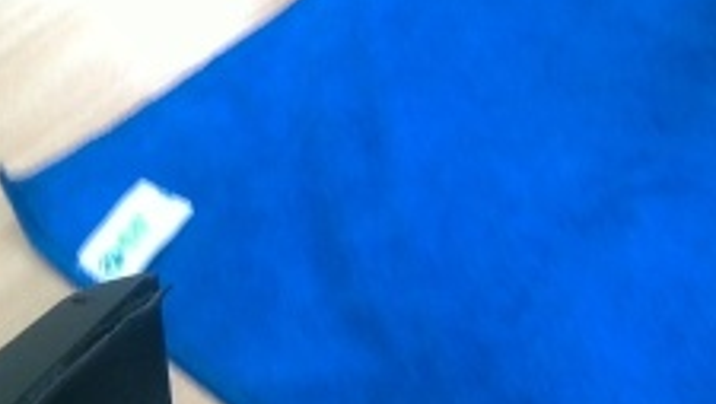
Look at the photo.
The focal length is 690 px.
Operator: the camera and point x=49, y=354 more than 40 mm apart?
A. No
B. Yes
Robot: B
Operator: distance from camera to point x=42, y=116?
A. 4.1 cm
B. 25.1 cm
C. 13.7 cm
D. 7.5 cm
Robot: B
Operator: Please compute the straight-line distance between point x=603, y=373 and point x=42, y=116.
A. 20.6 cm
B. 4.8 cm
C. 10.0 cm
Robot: A
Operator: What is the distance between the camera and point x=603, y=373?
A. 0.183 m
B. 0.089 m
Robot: A
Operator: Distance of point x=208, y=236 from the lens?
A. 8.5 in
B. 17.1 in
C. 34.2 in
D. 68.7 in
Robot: A
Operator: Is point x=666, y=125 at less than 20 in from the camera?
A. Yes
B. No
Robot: A
